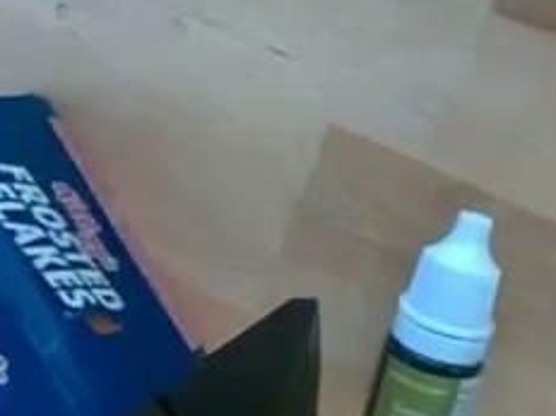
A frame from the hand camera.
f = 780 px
Estimate, in the real 3D scene, the distance from the point at (x=297, y=13) to the point at (x=458, y=294).
(1) 6.1 centimetres
(2) 12.2 centimetres
Answer:
1
If I'm looking through this camera, how far away is the point at (x=516, y=42)?
(1) 13.6 centimetres
(2) 7.2 centimetres
Answer:
1
Depth estimate for the point at (x=297, y=13), please.
(1) 2.3 centimetres
(2) 4.3 centimetres
(3) 8.1 centimetres
(4) 15.0 centimetres
Answer:
4
How far is the point at (x=458, y=135) from me, looking through this camera?
(1) 27.9 centimetres
(2) 14.2 centimetres
Answer:
2
